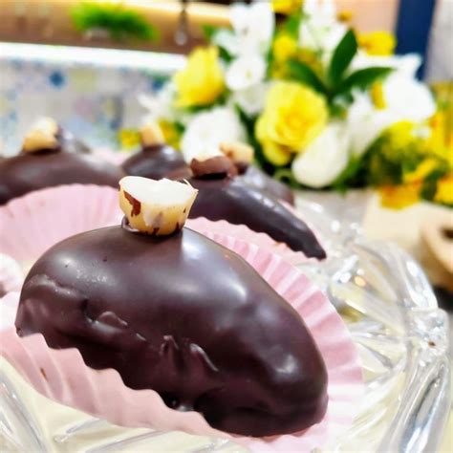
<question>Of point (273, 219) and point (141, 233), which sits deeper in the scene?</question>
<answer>Point (273, 219)</answer>
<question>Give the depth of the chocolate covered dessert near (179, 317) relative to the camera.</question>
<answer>Approximately 16.1 cm</answer>
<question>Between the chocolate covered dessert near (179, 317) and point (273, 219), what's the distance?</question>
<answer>Approximately 6.1 cm</answer>
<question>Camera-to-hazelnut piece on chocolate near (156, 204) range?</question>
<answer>Approximately 16.6 cm</answer>
